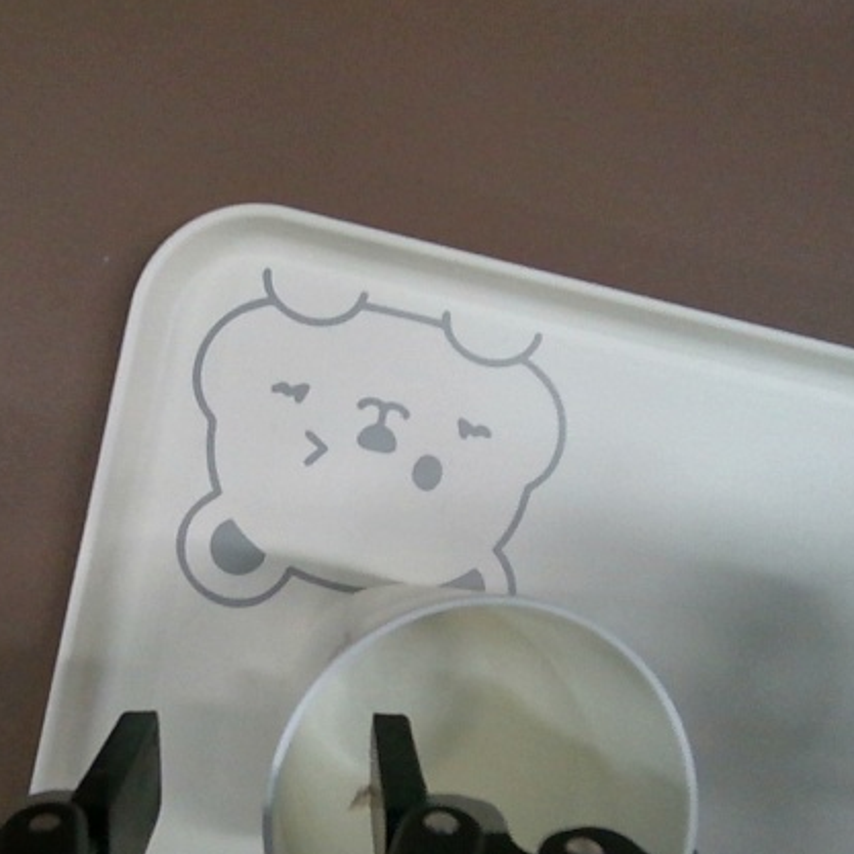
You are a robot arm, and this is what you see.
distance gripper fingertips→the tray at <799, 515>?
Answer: roughly 173 millimeters
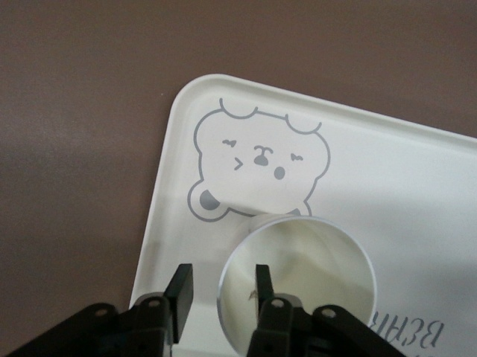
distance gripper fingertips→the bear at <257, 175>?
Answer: roughly 87 millimeters
